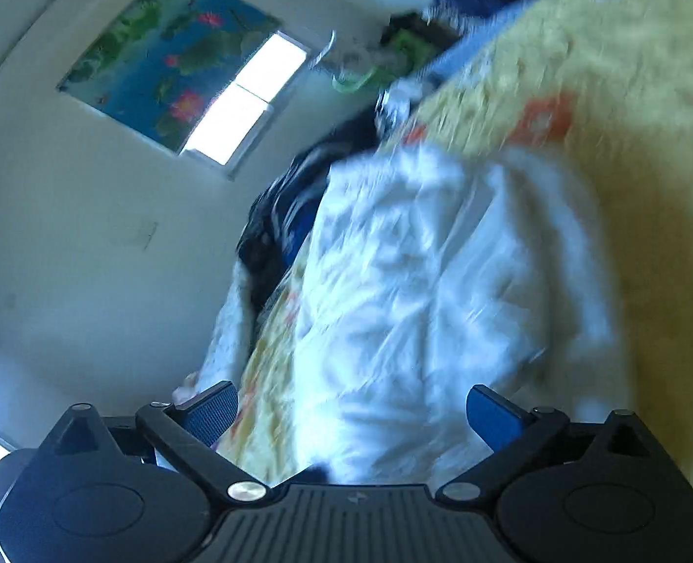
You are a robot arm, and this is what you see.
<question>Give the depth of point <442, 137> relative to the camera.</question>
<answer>Roughly 19.8in.</answer>
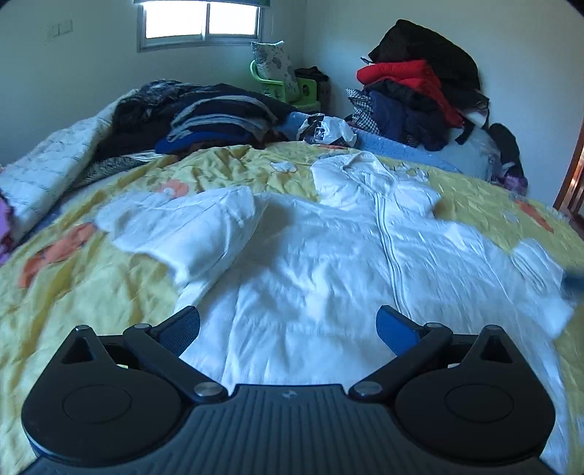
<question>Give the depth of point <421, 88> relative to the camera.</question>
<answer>Roughly 48.1in.</answer>
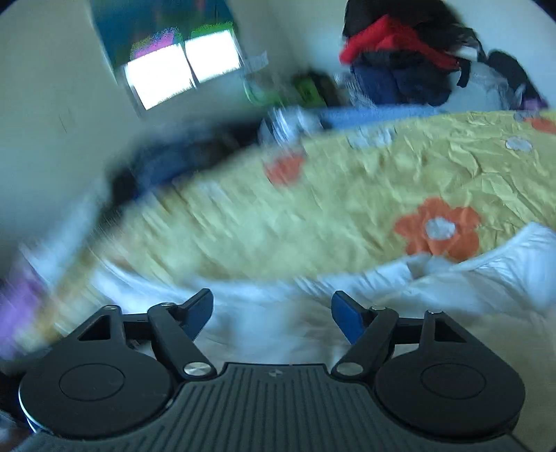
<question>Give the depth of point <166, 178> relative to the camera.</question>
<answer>Roughly 24.9in.</answer>
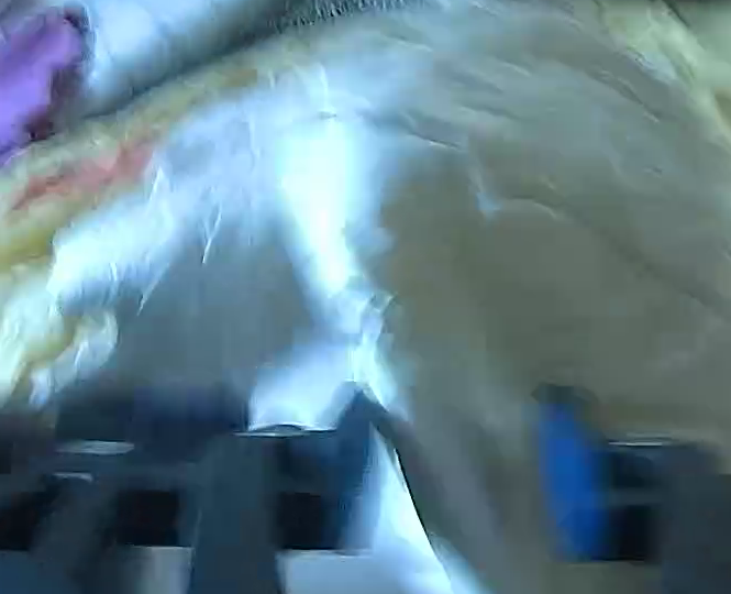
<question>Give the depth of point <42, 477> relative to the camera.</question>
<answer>Roughly 3.4in.</answer>
